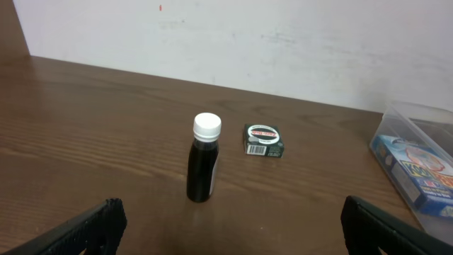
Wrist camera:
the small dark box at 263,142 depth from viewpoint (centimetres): 38
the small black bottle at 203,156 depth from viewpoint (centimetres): 26
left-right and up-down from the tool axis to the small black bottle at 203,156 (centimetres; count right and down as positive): -3, 7
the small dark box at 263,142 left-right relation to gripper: right
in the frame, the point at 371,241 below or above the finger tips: below
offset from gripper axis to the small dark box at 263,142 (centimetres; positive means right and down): 6, 12
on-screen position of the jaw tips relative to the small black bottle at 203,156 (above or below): below
